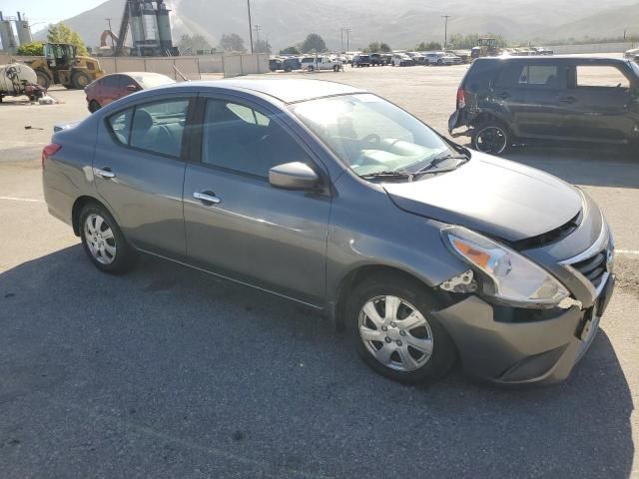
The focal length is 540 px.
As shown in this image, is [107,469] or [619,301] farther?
[619,301]

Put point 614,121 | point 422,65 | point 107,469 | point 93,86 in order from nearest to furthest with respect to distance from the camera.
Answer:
point 107,469 < point 614,121 < point 93,86 < point 422,65

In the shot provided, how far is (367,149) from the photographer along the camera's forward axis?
139 inches

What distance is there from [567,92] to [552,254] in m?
7.27

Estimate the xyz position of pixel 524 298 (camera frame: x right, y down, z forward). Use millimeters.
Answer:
(999, 289, 2627)

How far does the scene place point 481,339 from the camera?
2717mm

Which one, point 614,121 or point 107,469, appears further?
point 614,121

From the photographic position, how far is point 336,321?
3289 millimetres

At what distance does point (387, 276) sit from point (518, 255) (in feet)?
2.23

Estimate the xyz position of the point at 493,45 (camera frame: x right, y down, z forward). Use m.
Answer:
(24.03, -26.79, 74.44)

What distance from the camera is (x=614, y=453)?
8.30 ft

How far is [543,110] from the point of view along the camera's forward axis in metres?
9.02

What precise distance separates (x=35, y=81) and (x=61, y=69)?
668 centimetres

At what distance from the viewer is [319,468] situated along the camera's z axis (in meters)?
2.50

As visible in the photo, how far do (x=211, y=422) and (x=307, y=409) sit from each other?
0.51 m

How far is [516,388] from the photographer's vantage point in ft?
9.09

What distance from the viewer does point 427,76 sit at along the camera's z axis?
37750mm

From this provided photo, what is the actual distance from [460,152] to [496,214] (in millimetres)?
1247

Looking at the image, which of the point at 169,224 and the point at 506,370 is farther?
the point at 169,224

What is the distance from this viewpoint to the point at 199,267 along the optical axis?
3.86m

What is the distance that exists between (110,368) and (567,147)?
849cm

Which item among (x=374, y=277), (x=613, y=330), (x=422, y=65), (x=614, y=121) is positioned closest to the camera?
(x=374, y=277)

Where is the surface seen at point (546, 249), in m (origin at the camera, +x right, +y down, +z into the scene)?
(1.15, 0.05, 2.74)
